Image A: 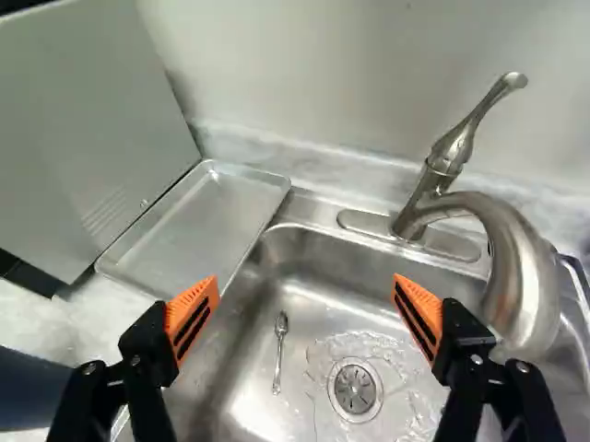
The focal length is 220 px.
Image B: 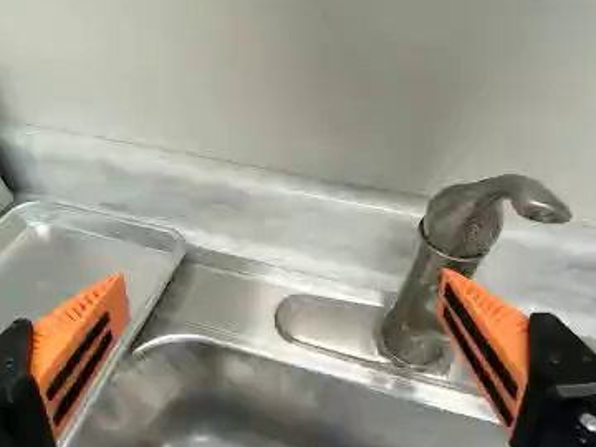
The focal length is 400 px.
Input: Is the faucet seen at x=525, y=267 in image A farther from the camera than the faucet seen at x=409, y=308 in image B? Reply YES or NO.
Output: NO
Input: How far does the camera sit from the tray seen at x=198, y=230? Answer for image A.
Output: Roughly 0.42 metres
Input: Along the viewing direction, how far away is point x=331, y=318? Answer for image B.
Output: Roughly 0.39 metres
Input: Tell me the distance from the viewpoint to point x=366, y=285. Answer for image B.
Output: Roughly 0.43 metres
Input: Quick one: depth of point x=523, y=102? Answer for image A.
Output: Roughly 0.29 metres
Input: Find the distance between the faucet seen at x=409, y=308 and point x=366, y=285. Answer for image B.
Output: Roughly 0.11 metres
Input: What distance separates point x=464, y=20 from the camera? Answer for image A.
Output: Roughly 0.25 metres
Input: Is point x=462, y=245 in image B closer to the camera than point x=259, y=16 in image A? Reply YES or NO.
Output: YES
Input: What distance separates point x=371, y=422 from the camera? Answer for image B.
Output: Roughly 0.39 metres
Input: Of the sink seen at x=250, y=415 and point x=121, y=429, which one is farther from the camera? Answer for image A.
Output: The sink seen at x=250, y=415
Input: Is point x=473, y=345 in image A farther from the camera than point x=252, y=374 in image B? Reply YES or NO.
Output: NO
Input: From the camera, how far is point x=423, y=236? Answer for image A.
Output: Roughly 0.39 metres
